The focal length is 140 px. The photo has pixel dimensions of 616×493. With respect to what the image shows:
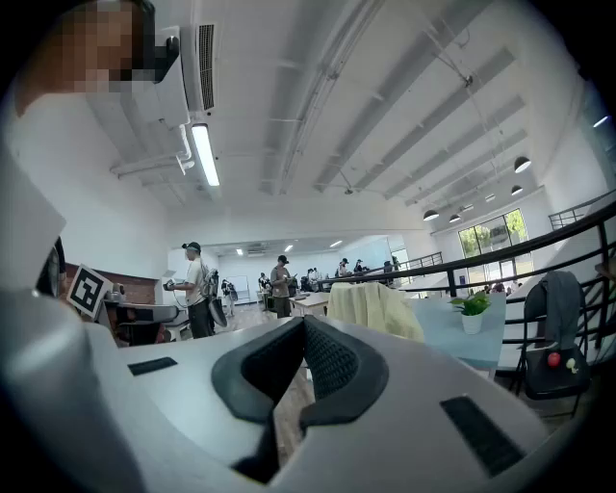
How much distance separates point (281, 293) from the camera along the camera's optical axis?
2939 mm

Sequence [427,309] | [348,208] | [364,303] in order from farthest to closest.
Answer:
[348,208]
[427,309]
[364,303]

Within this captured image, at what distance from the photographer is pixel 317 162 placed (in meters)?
3.14

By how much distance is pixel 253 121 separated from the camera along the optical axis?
1.80 m

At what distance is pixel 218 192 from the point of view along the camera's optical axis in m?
3.00

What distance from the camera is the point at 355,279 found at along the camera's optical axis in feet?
7.56

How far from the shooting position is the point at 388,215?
5047 mm

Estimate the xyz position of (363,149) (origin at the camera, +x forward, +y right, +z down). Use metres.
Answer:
(2.973, 1.349, -2.234)

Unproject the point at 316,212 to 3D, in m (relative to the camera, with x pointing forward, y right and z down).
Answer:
(4.126, 0.282, -0.912)

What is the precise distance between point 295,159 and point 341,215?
7.580 feet

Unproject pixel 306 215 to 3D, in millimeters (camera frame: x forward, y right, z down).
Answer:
(4017, 5, -804)

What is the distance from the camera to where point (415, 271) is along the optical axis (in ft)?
4.53

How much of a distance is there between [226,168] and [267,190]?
1252 millimetres

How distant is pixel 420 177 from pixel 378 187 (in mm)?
1426

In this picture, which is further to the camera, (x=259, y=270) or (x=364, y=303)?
(x=259, y=270)

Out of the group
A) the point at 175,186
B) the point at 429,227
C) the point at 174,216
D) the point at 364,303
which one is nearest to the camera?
the point at 364,303

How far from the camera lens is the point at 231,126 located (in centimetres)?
177.2

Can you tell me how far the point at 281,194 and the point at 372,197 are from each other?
3.29 metres

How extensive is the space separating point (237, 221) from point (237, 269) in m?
3.38

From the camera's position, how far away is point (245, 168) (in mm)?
2734

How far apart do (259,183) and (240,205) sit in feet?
2.47

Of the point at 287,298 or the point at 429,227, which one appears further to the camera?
the point at 429,227

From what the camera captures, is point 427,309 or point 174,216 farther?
point 174,216
